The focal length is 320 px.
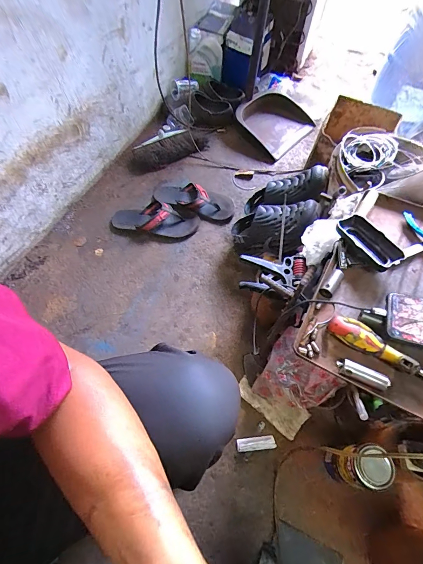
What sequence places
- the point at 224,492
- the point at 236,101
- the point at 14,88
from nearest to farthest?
the point at 224,492 → the point at 14,88 → the point at 236,101

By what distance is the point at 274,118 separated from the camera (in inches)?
49.18

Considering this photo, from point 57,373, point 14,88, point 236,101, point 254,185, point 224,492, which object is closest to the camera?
point 57,373

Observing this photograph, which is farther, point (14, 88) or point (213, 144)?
point (213, 144)

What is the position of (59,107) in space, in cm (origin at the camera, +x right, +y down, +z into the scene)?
(-40.1, -45.9, 84.6)

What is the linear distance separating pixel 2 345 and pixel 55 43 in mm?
844

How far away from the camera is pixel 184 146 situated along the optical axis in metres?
1.144

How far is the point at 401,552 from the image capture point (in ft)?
1.689

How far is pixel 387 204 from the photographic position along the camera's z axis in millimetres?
572

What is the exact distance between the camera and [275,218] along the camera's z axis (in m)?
0.797

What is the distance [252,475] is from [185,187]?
822mm

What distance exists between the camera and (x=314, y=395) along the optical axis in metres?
0.647

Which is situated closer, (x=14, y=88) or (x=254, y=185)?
(x=14, y=88)

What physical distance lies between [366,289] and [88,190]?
90.8 cm

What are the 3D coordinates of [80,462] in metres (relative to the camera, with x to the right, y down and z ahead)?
(-0.105, 0.145, 0.258)

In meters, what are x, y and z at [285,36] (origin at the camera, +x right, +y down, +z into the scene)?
(0.276, -0.920, 1.204)

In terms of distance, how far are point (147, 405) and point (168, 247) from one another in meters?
0.664

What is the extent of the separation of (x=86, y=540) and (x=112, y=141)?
1.079 meters

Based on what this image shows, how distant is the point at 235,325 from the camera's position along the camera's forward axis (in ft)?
2.742

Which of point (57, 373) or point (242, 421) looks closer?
point (57, 373)

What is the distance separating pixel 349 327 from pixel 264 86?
1.141 meters

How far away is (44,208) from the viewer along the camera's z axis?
0.923 m

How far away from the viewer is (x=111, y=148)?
109.4 centimetres
